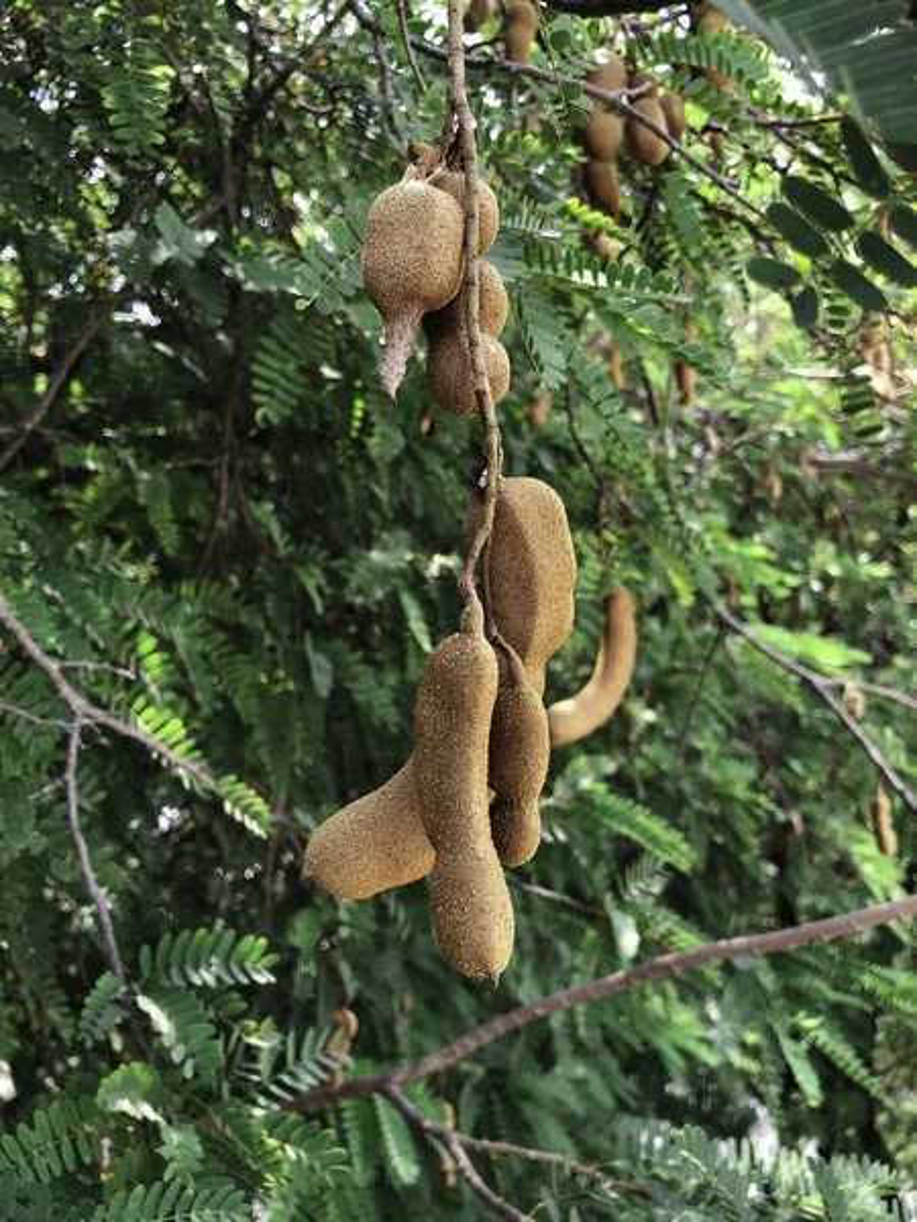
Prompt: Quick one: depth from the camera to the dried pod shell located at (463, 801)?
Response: 19.2 inches

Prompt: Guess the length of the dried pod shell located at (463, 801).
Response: 3.7 inches

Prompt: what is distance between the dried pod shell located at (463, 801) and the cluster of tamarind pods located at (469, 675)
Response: 1.3 inches

